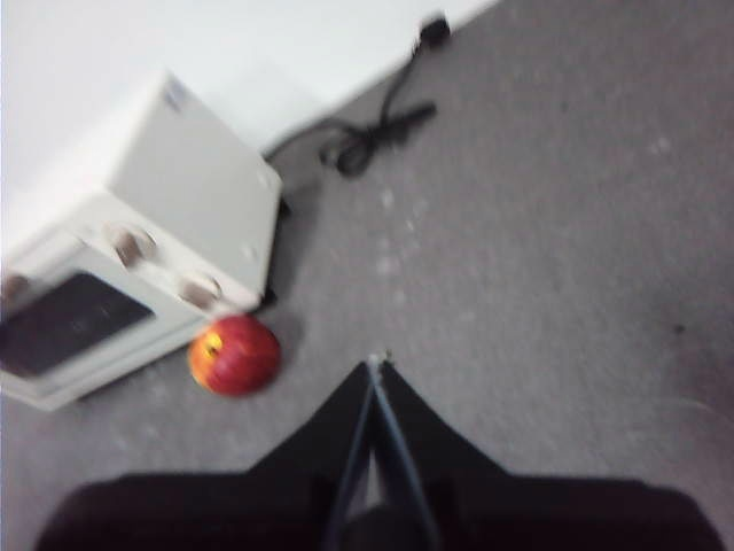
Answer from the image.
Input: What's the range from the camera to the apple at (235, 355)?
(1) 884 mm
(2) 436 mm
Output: (2) 436 mm
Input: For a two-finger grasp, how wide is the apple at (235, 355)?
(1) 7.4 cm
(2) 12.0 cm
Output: (1) 7.4 cm
